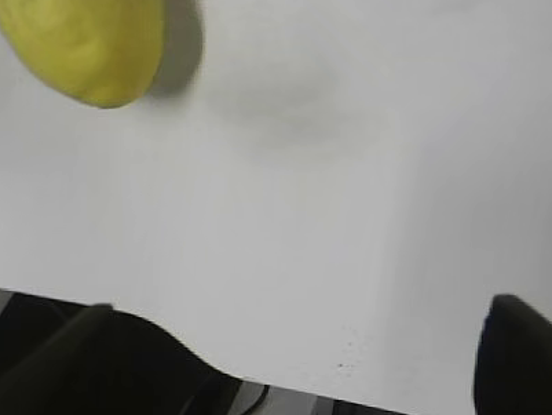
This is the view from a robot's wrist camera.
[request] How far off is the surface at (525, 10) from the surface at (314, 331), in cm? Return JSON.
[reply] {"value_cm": 17.2}
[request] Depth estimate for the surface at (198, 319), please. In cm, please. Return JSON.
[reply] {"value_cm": 34.3}
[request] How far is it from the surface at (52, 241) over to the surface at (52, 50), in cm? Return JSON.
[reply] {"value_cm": 12.7}
